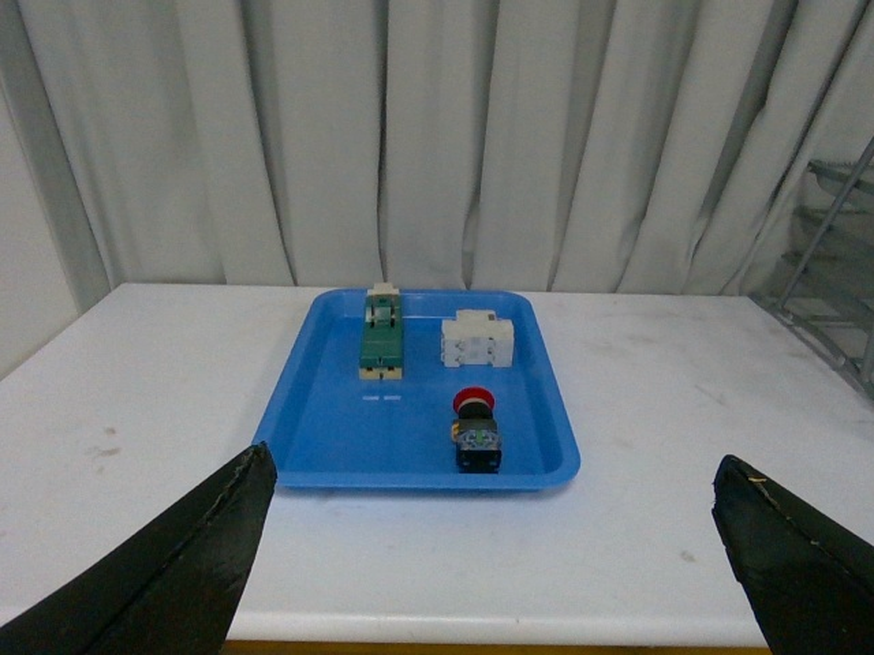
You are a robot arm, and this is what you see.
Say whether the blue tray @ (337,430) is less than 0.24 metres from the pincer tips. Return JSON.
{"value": false}

